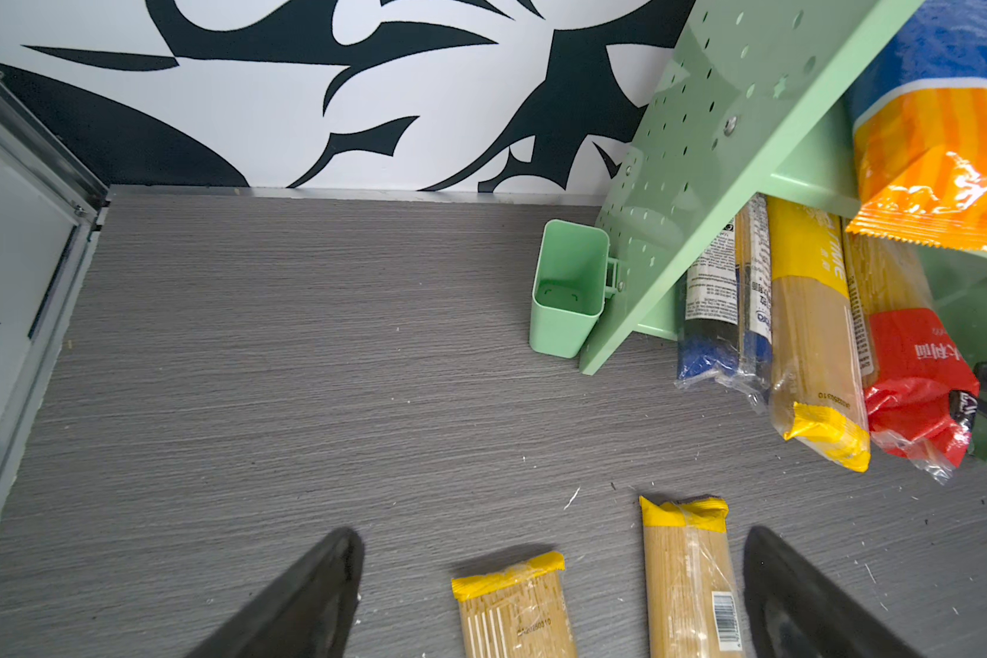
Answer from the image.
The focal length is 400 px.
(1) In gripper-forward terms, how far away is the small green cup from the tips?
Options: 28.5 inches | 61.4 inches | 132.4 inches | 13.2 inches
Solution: 13.2 inches
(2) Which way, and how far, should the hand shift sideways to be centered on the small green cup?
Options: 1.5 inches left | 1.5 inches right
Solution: 1.5 inches right
